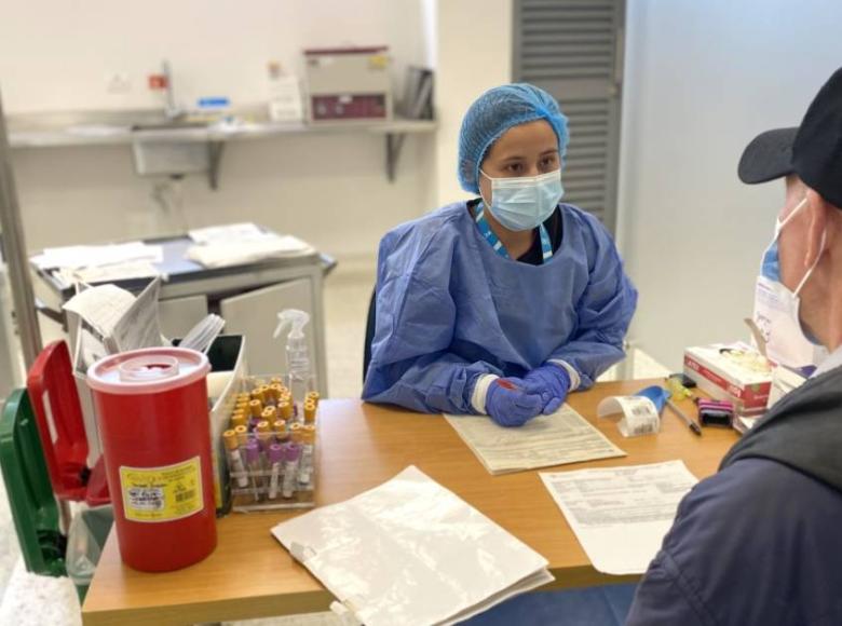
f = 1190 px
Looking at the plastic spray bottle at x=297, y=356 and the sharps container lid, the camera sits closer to the sharps container lid.
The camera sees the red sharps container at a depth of 1.3 metres.
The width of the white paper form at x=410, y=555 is 0.2 metres.
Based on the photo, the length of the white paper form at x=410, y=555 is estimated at 0.3 metres.
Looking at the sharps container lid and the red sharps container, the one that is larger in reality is the red sharps container.
